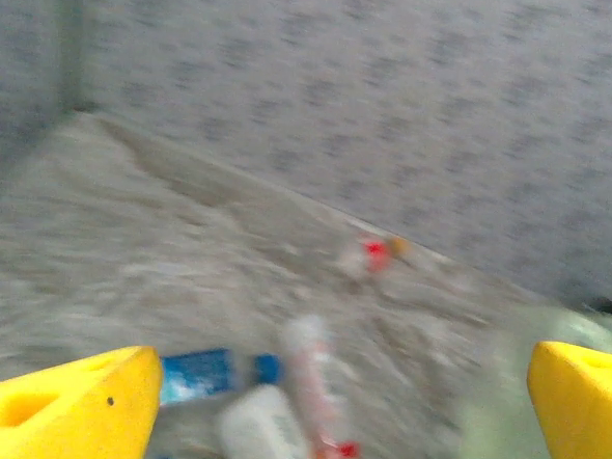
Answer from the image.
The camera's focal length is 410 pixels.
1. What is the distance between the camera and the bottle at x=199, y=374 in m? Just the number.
0.361
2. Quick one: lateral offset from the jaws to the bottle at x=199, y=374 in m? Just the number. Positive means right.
-0.126
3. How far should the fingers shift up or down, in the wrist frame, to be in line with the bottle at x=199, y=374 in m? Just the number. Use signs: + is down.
+0.213
